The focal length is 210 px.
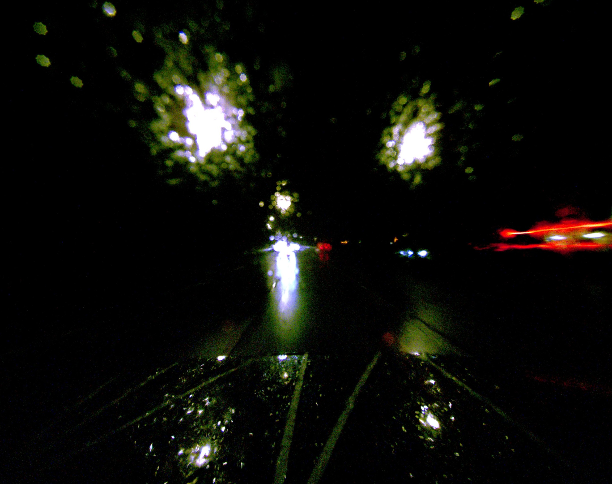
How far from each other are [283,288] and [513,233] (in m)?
26.7

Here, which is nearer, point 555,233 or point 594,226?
point 594,226

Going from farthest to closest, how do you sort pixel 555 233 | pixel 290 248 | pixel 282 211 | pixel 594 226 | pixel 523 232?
pixel 290 248
pixel 282 211
pixel 523 232
pixel 555 233
pixel 594 226

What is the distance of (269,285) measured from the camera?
8.91 metres

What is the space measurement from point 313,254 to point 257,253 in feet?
27.0

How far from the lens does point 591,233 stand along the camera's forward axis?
1592 centimetres

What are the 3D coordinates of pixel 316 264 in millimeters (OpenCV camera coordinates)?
(722, 1578, 17261)

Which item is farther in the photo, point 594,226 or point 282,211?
point 282,211

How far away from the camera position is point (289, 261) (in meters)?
20.0

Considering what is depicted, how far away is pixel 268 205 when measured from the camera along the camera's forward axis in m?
36.3

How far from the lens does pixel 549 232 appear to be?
61.8ft

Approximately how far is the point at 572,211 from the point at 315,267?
551 inches

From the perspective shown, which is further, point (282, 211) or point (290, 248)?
point (290, 248)

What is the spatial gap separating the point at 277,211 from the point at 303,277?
2118 centimetres

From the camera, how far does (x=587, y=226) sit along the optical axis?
16.0m

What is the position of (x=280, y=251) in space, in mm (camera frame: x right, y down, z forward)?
(-5294, 1331, 43010)

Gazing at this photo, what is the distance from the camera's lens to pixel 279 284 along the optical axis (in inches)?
356

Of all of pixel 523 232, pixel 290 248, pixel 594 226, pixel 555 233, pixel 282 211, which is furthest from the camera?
pixel 290 248

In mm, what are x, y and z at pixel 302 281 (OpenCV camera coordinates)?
(-230, 1647, 9560)

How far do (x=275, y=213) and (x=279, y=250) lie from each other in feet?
44.1

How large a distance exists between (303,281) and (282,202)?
28.4 meters

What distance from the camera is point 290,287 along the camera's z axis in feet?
27.4

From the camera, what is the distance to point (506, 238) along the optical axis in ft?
76.5
